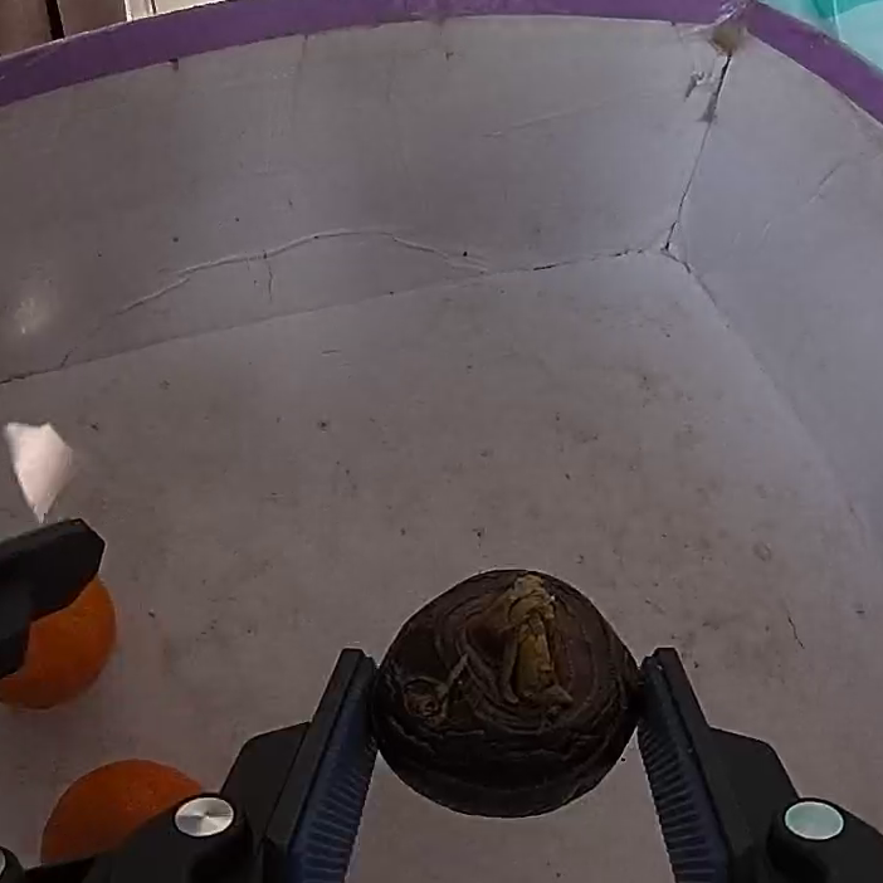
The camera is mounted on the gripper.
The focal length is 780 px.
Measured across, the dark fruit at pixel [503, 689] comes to 3.8 cm.
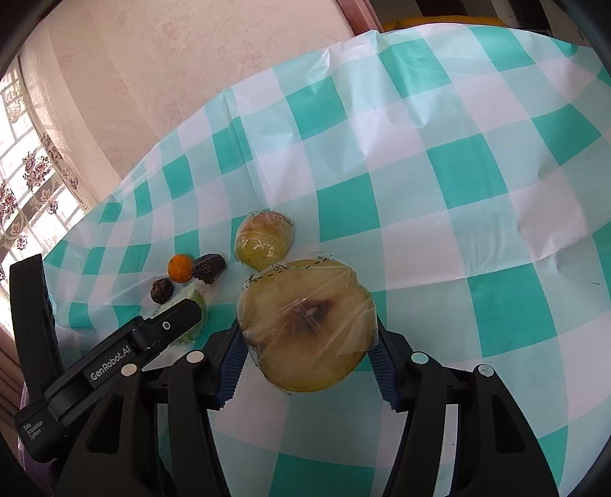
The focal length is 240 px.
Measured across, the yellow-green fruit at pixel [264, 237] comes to 5.5 cm.
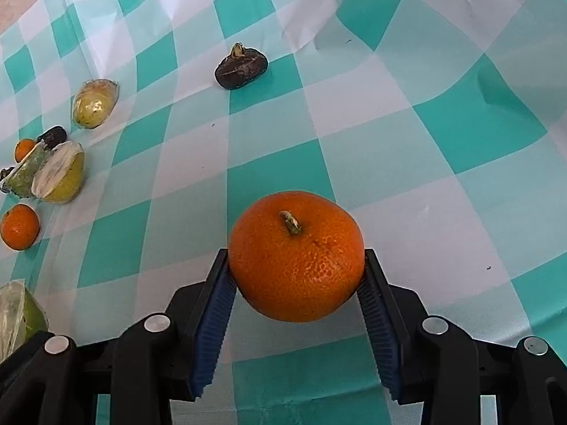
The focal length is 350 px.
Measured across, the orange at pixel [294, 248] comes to 4.2 cm.
